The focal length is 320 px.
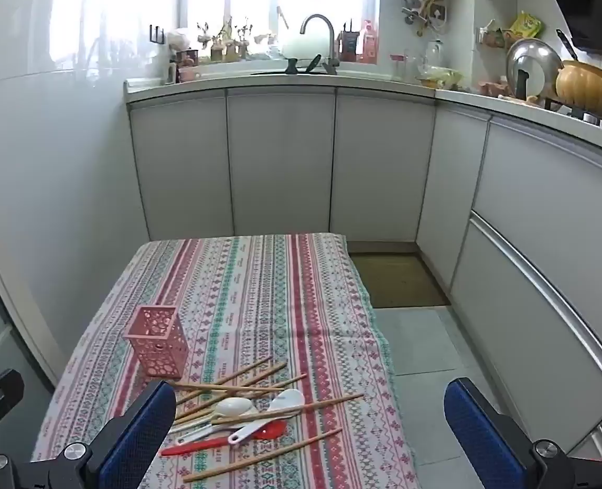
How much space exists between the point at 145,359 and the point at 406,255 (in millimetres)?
1289

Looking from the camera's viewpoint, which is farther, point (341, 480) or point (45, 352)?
point (45, 352)

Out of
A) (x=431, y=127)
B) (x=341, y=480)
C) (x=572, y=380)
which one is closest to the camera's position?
(x=341, y=480)

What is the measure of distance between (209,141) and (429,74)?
104.4cm

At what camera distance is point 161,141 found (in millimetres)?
1174

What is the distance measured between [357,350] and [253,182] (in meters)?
0.904

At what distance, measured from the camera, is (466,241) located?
983 mm

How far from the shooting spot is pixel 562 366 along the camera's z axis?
19.46 inches

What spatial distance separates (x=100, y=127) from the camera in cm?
90.6

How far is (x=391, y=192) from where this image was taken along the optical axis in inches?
52.42

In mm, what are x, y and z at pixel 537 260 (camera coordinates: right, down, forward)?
(567, 18, 626)

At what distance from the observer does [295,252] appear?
85.9 cm

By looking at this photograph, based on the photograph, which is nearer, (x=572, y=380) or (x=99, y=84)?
(x=572, y=380)

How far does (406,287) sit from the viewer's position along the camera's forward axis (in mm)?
1276

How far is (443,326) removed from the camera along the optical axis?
3.475 feet

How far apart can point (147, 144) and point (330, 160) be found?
29.32 inches

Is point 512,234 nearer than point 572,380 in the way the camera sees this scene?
No

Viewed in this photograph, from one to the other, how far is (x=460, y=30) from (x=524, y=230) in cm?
128.1

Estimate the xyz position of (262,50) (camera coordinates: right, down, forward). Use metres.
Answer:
(-0.215, -1.087, 1.560)

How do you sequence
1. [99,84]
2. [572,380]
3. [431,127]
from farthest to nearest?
[431,127]
[99,84]
[572,380]

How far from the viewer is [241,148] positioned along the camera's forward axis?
1.215 m

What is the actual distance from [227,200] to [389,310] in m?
0.778

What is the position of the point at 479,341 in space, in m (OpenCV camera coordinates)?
(0.568, 0.294, 0.880)
